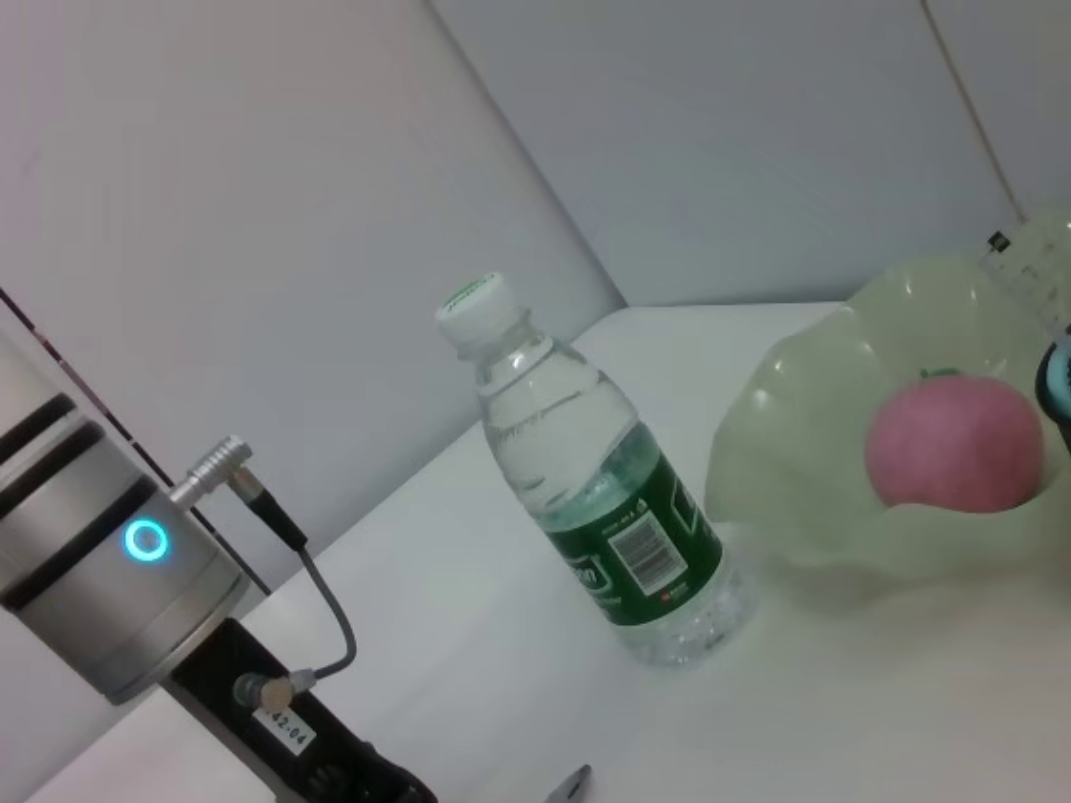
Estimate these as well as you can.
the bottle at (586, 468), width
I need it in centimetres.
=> approximately 5.8 centimetres
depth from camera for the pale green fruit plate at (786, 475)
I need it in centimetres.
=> approximately 50.2 centimetres
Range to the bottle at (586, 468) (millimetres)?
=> approximately 444 millimetres
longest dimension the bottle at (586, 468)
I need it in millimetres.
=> approximately 178 millimetres
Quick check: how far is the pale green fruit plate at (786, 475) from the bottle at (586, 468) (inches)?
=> approximately 4.1 inches
